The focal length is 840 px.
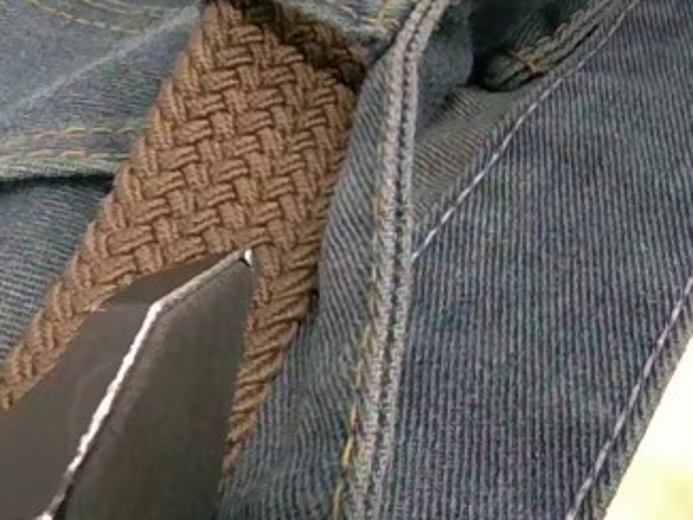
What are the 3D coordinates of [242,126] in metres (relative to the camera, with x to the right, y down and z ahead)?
(-0.015, -0.020, 0.127)

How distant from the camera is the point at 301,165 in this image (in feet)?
0.412

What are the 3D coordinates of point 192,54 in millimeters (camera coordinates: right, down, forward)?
(-23, -31, 131)

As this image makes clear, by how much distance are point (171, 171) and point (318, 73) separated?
0.028 m

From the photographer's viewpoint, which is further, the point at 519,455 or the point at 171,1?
the point at 171,1

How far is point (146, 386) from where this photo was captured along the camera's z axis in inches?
2.92

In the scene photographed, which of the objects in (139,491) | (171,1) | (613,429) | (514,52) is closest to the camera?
(139,491)

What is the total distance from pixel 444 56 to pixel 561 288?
1.81 inches

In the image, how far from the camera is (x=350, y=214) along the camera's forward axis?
0.116 metres

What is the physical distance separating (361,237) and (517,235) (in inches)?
0.97

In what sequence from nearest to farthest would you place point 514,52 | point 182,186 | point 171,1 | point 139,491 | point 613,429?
point 139,491 → point 613,429 → point 182,186 → point 514,52 → point 171,1

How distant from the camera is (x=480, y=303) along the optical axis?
4.54 inches

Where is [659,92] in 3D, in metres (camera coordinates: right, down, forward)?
(0.054, -0.029, 0.137)

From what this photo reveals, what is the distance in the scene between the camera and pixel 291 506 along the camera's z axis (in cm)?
9.5

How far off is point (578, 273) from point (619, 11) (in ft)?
0.209

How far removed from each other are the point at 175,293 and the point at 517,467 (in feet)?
0.149

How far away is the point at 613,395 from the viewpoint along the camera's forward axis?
0.103 metres

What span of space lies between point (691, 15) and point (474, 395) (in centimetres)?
9.0

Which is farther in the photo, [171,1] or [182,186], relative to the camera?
[171,1]

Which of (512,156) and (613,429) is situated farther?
(512,156)

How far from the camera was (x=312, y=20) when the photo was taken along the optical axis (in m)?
0.133

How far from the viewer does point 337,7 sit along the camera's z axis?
0.132 metres

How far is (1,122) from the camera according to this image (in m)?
0.147
